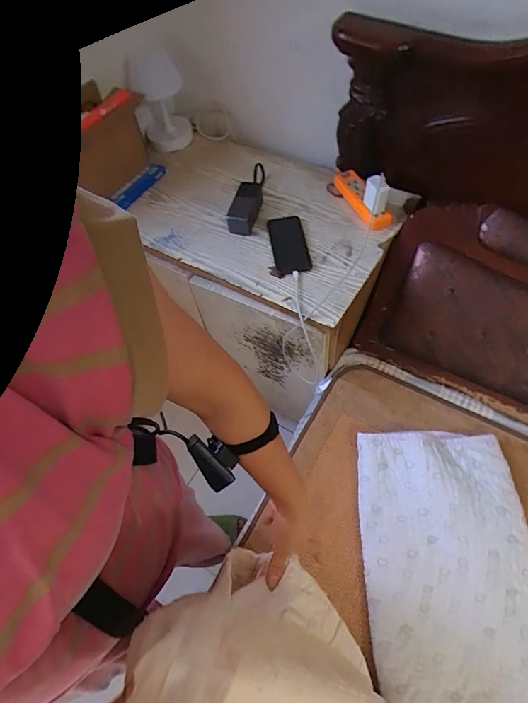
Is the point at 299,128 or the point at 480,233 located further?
the point at 299,128

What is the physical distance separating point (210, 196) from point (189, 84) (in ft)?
1.31

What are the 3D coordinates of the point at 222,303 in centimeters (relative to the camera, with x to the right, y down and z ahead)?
(-9.8, -11.3, 93.5)

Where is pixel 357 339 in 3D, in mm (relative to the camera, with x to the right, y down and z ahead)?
(237, -31, 1003)

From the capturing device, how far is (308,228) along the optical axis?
3.013ft

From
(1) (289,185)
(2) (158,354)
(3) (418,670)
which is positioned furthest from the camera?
(1) (289,185)

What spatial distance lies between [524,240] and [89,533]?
0.92 m

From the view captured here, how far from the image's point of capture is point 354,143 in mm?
1007

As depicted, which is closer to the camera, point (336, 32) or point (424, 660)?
point (424, 660)

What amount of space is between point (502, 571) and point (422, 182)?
88.7 centimetres

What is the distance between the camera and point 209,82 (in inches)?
44.26

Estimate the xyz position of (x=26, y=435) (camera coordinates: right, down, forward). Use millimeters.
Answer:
(-139, 49, 233)

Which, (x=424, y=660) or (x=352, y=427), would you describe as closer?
(x=424, y=660)

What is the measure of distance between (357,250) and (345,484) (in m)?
0.52

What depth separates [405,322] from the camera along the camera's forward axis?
0.94 metres

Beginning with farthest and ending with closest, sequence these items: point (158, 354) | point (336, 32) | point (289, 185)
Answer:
1. point (289, 185)
2. point (336, 32)
3. point (158, 354)

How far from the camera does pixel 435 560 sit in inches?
29.13

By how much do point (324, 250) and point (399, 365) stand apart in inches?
13.37

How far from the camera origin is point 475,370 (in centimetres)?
90.6

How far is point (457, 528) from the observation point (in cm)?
75.3

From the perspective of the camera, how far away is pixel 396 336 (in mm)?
961

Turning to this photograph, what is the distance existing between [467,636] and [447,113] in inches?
40.04

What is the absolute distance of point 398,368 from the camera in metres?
0.97
